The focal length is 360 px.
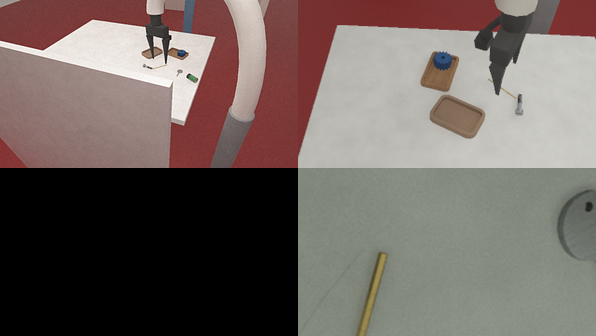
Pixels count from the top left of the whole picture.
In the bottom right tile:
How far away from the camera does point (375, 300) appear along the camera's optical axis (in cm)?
12.8

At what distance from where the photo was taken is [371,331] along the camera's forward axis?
0.129m

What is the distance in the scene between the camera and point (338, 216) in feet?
0.390

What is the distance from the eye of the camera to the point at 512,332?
15.1 centimetres

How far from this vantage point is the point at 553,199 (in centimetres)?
14.9

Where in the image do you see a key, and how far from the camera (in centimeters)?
(595, 238), 15.4 centimeters

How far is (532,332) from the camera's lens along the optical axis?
155 mm

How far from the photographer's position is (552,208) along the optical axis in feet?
0.490

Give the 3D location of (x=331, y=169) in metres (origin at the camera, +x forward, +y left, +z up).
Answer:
(0.116, 0.038, 0.028)

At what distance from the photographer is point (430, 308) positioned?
0.137 meters

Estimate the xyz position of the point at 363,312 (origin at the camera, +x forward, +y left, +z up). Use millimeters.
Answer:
(125, 29, -21)

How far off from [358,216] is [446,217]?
0.032 meters
